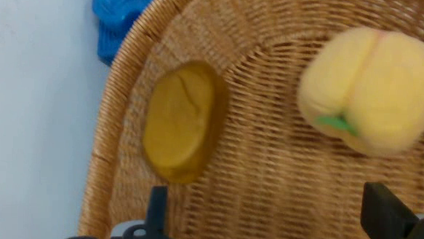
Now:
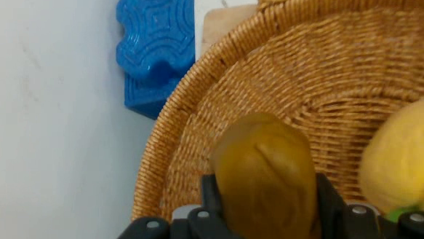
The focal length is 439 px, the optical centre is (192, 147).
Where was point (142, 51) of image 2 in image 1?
[118, 2]
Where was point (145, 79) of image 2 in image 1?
[118, 29]
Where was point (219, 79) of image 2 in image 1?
[182, 11]
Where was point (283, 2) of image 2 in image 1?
out of view
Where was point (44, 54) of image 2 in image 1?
out of view
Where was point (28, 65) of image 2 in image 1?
[7, 0]
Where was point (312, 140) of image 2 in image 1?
[263, 76]
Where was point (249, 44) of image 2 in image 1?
out of view
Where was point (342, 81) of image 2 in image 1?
[291, 25]
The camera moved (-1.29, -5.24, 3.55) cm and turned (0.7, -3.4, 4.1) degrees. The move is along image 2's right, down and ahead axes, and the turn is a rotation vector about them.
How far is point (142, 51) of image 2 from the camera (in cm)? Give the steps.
Same point in image 1: (118, 2)
Lens distortion: small
Corrected for the turn = (118, 2) rotated by (-0.7, 3.4, -4.1) degrees = (135, 14)
Parallax in y = 14 - 51 = -37 px
Pixels from centre = 14 - 147 = -133 px
Depth = (focal length · move down - pixels from centre · move ahead) / parallax = (439 · (-5.24) - (-133) · 3.55) / (-37) = (-2300.36 - (-472.15)) / (-37) = -1828.21 / (-37) = 49.4 cm
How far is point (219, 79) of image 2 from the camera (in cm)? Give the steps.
Same point in image 1: (182, 11)
Lens distortion: small
Corrected for the turn = (182, 11) rotated by (-0.7, 3.4, -4.1) degrees = (199, 17)
Parallax in y = 17 - 79 = -62 px
Pixels from centre = 17 - 147 = -130 px
Depth = (focal length · move down - pixels from centre · move ahead) / parallax = (439 · (-5.24) - (-130) · 3.55) / (-62) = (-2300.36 - (-461.5)) / (-62) = -1838.86 / (-62) = 29.7 cm
